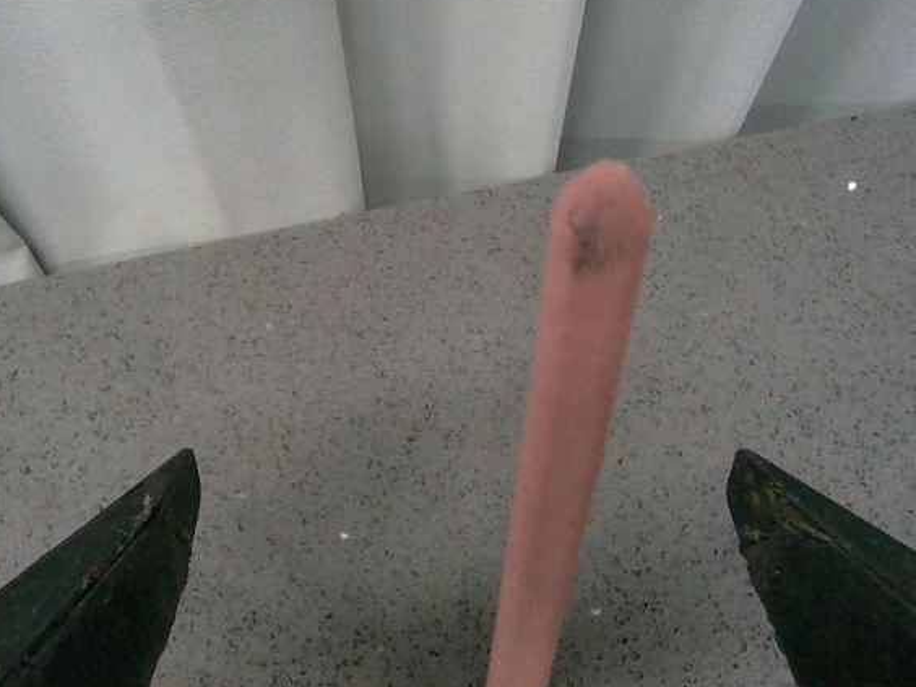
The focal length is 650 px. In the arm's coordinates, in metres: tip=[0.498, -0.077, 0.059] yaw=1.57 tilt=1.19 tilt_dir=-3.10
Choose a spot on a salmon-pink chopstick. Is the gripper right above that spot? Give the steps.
Salmon-pink chopstick: pixel (600, 231)
Spot straight below the gripper: (458, 657)
Gap right in the picture ≈ 0.013 m
Gap up in the picture ≈ -0.008 m, after correcting for the viewing angle (in raw pixels, the point is above the landing spot)
Picture right, in the arm's axes = (cos(yaw), sin(yaw)) = (cos(1.57), sin(1.57)) = (0.001, 1.000)
Picture up, in the arm's axes = (-sin(yaw), cos(yaw)) = (-1.000, 0.001)
Move = gap right × picture right + gap up × picture up = 0.013 × (0.001, 1.000) + (-0.008) × (-1.000, 0.001) = (0.008, 0.013) m
New position = tip + move = (0.498, -0.077) + (0.008, 0.013) = (0.506, -0.064) m
Distance to move = √(0.008² + 0.013²) = 0.015 m
Lined up (within 0.02 m)? 0.015 < 0.02, so yes
